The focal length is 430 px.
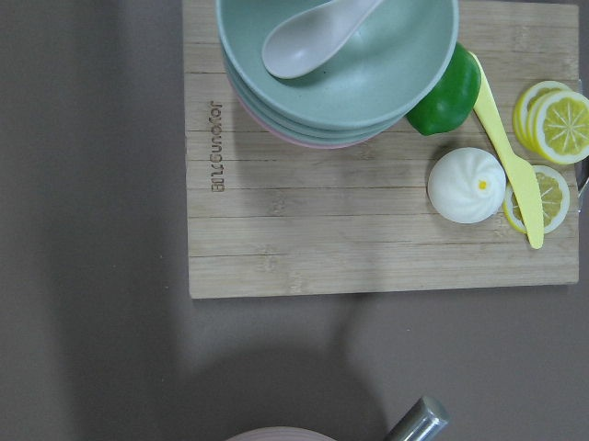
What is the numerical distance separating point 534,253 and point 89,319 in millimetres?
373

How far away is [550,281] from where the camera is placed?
14.39 inches

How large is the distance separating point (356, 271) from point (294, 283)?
0.051m

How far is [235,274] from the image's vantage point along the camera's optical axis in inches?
13.24

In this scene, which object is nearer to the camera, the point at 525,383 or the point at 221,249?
the point at 221,249

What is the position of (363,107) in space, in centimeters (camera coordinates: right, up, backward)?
(4.2, 6.9, -26.2)

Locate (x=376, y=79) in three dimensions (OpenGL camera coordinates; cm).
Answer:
(5.3, 9.1, -27.6)

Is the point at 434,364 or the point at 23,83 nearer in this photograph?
the point at 23,83

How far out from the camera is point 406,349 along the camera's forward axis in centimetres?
36.9

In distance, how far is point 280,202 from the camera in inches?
13.28

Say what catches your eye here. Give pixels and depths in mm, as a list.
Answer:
- pale wooden board (322, 249): 343 mm

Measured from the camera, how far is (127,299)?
0.346 metres

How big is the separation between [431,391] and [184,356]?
21.5cm

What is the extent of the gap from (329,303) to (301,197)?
9.5 centimetres

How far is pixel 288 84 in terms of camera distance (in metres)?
0.275

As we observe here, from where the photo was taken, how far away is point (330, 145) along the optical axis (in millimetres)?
271

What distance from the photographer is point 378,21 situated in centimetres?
28.2

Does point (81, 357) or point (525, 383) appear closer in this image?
point (81, 357)
